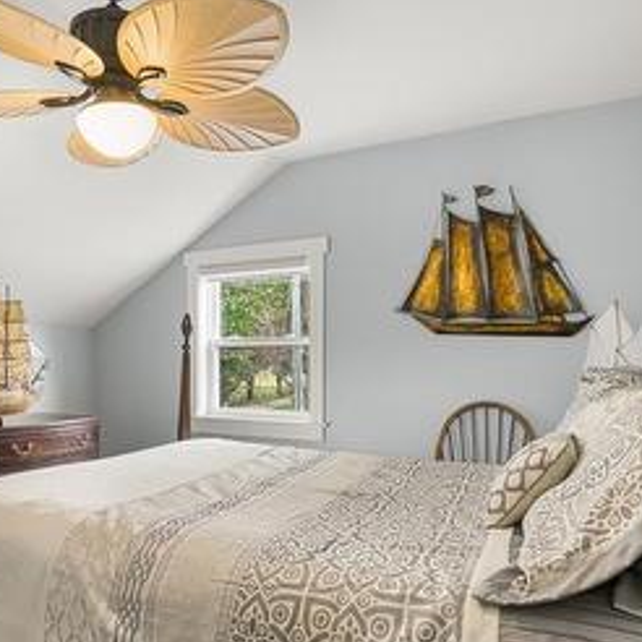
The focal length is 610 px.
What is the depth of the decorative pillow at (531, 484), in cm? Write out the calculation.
Endpoints: (485, 522), (574, 436)
Actual size ≈ 28.2 cm
Size in pixels = √((574 − 485)² + (522 − 436)²) = 124 px
Distance = focal length × actual size / size in pixels = 610 × 28.2 / 124 = 138.7 cm
